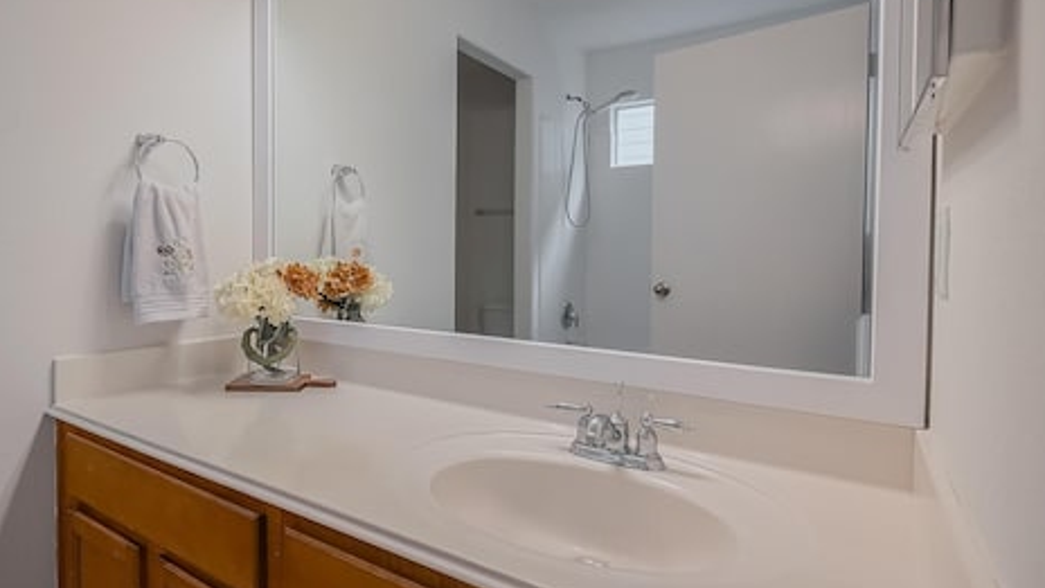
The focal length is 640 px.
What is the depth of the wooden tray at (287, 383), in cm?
151.8
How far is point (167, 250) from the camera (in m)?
1.504
